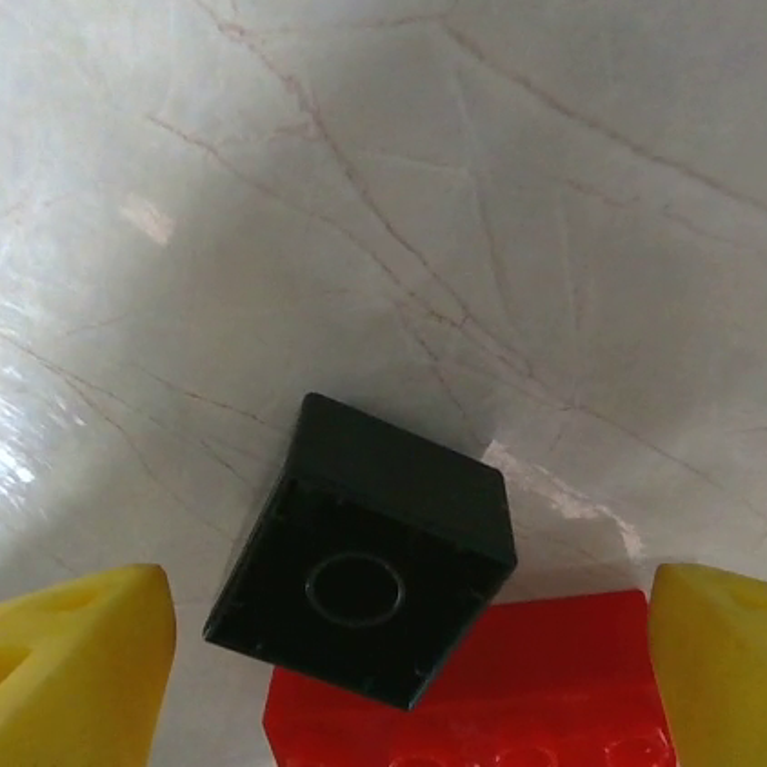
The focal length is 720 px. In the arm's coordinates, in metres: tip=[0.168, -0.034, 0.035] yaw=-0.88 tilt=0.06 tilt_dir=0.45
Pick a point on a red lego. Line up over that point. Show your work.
Red lego: pixel (473, 695)
Spot straight below the gripper: (409, 595)
Error right in the image ≈ 0.009 m
Error up in the image ≈ -0.025 m
Image right, in the arm's axes = (cos(yaw), sin(yaw)) = (cos(-0.88), sin(-0.88)) = (0.637, -0.771)
Image up, in the arm's axes = (-sin(yaw), cos(yaw)) = (0.771, 0.637)
Move = error right * image right + error up * image up = 0.009 * (0.637, -0.771) + (-0.025) * (0.771, 0.637) = (-0.014, -0.023) m
New position = tip + move = (0.168, -0.034) + (-0.014, -0.023) = (0.154, -0.057) m
Distance to move = sqrt((-0.014)^2 + (-0.023)^2) = 0.027 m
Lined up already (within 0.02 m)? 0.027 >= 0.02, so no
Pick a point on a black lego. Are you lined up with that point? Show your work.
Black lego: pixel (364, 553)
Spot straight below the gripper: (409, 595)
Error right in the image ≈ -0.006 m
Error up in the image ≈ 0.007 m
Image right, in the arm's axes = (cos(yaw), sin(yaw)) = (cos(-0.88), sin(-0.88)) = (0.637, -0.771)
Image up, in the arm's axes = (-sin(yaw), cos(yaw)) = (0.771, 0.637)
Move = error right * image right + error up * image up = -0.006 * (0.637, -0.771) + 0.007 * (0.771, 0.637) = (0.002, 0.009) m
New position = tip + move = (0.168, -0.034) + (0.002, 0.009) = (0.170, -0.025) m
Distance to move = sqrt(0.002^2 + 0.009^2) = 0.009 m
Lined up (within 0.02 m)? 0.009 < 0.02, so yes
